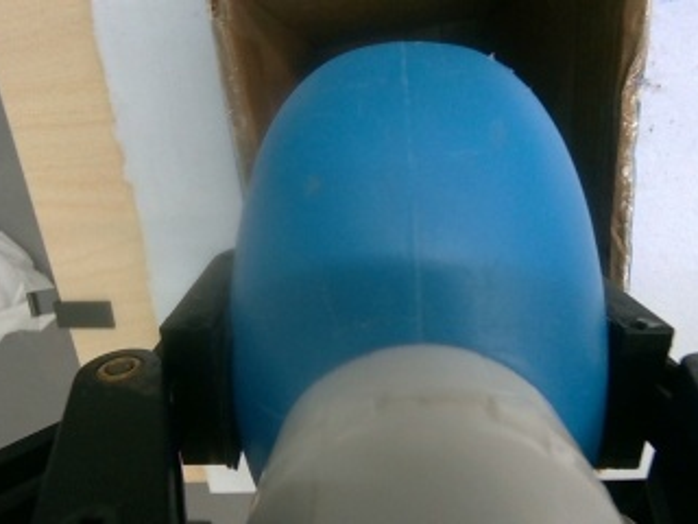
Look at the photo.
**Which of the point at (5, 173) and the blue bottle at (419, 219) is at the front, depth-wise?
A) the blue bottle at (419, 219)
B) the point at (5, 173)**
A

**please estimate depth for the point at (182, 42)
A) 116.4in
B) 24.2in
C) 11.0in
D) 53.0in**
C

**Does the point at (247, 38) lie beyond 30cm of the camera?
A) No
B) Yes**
A

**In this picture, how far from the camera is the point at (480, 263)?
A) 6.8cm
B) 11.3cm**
A

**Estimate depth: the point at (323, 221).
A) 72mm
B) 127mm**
A

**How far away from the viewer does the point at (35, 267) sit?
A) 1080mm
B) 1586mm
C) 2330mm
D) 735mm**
A

